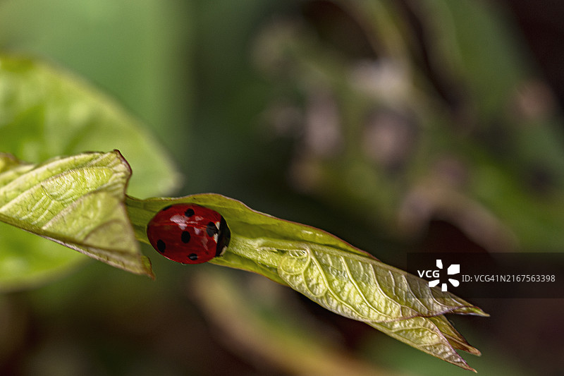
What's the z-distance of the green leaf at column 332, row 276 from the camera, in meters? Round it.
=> about 0.06 meters
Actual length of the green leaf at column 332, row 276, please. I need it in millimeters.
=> about 31 millimeters
